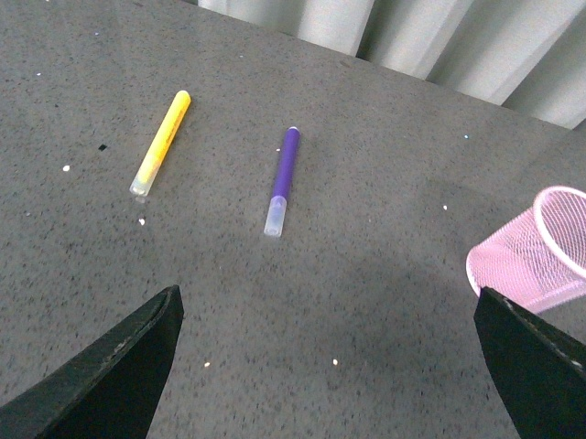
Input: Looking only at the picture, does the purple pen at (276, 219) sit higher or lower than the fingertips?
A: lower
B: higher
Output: B
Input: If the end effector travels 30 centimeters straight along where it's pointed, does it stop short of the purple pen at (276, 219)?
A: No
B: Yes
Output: A
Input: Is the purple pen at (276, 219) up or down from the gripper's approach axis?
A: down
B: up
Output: A
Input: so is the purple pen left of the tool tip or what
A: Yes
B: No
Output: A
